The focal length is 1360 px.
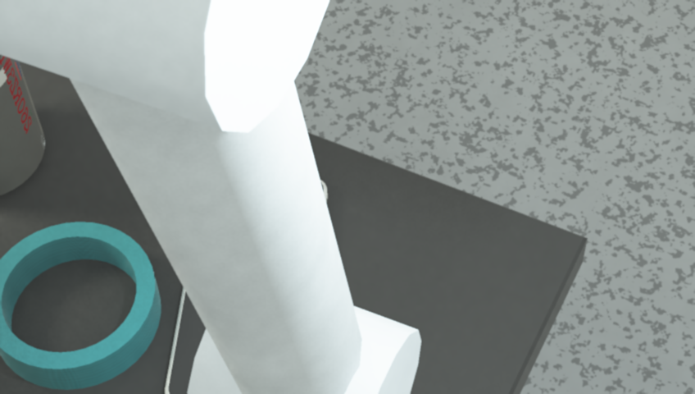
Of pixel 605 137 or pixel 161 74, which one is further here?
pixel 605 137

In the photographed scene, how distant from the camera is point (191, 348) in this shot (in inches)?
29.92

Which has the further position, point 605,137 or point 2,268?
point 605,137

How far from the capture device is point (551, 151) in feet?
5.593

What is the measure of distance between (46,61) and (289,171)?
94mm

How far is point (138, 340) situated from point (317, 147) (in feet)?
0.573

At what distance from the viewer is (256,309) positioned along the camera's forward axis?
1.367 feet

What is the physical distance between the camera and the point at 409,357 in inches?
21.47

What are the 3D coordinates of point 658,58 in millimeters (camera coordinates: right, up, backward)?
(408, 181, -1787)

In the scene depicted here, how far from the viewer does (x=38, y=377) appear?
2.462 ft

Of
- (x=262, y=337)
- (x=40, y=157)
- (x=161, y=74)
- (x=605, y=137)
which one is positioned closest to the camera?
(x=161, y=74)

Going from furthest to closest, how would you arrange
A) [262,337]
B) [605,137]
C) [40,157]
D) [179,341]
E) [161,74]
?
[605,137] > [40,157] > [179,341] > [262,337] > [161,74]

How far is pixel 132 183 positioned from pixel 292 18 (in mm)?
85

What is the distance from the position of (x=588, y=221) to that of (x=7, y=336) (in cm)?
101.2

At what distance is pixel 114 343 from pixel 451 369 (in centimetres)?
18.6

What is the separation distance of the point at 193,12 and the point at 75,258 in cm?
57.2

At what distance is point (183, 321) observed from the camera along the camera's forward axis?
770 mm

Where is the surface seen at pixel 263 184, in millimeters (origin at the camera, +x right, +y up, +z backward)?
(-22, 3, -354)

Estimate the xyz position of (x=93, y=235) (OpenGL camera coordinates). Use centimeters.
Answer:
(-14.6, -2.2, -78.8)

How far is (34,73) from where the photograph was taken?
89.3 cm

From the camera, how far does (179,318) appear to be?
772 mm

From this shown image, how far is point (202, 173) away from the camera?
0.336 m
